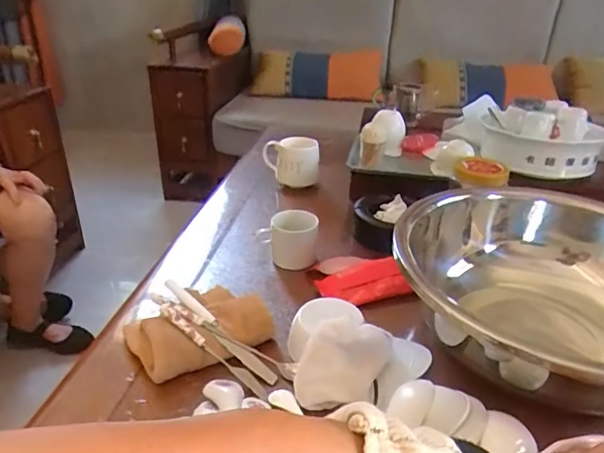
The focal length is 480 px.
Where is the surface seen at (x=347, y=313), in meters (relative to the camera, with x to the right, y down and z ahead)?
(0.051, 0.097, 0.531)

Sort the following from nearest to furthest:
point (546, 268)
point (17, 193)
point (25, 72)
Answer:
point (546, 268) → point (17, 193) → point (25, 72)

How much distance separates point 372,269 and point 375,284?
0.094 ft

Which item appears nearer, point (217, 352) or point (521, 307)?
point (217, 352)

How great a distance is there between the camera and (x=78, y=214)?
157.2 cm

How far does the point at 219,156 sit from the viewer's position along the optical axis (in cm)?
196.6

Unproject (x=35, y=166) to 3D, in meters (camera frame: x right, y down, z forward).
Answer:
(-0.720, -0.161, 1.295)

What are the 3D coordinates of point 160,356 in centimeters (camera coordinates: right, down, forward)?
(-15.3, 14.0, 51.6)

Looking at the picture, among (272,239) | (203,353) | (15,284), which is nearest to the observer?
(203,353)

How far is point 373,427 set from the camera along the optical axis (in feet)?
0.833

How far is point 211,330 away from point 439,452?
34.2 cm

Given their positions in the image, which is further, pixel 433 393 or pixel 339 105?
pixel 339 105

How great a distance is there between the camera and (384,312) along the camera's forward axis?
667 millimetres

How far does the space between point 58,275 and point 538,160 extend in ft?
4.815

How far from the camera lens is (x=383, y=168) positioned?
920 mm

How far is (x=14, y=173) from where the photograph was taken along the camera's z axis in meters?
1.055

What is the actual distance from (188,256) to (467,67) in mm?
1626

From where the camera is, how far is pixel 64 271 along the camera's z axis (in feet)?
5.292

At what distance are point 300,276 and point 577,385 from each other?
0.371m

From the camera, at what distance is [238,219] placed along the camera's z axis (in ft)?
2.804

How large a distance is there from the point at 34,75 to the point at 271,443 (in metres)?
1.542

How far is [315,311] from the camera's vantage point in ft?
1.830

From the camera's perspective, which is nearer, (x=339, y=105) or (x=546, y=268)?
(x=546, y=268)
